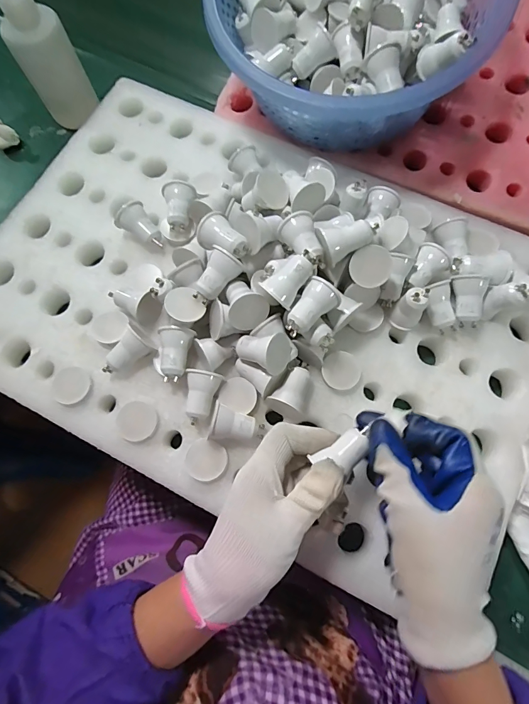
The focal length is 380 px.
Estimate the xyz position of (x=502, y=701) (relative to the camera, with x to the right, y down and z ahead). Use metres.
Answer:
(0.139, 0.204, 0.219)

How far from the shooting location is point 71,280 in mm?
383

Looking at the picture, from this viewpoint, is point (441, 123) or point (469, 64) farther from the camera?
point (441, 123)

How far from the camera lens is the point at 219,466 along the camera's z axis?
1.055 feet

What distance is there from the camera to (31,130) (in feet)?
1.580

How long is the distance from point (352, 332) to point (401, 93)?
213 millimetres

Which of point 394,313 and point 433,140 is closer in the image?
point 394,313

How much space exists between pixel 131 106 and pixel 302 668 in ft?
1.910

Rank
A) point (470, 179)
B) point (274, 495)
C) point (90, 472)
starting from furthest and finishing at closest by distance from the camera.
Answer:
1. point (90, 472)
2. point (470, 179)
3. point (274, 495)

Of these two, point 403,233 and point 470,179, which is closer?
point 403,233

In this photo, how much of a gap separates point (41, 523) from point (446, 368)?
1206 mm

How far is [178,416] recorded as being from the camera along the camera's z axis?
1.113 ft

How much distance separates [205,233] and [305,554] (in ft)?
0.915

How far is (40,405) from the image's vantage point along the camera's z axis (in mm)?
339

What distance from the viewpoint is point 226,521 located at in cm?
25.5

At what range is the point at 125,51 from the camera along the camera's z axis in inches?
22.77

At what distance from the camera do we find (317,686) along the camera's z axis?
0.906ft

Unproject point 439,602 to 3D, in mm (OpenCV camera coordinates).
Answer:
(101, 144, 217)

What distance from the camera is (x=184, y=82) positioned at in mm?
574

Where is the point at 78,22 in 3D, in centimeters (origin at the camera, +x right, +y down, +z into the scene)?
(-27.6, -48.9, 55.9)

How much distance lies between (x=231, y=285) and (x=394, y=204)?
191 mm

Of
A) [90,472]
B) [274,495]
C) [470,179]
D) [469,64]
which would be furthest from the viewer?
[90,472]

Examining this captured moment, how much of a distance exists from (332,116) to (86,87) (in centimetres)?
31.0
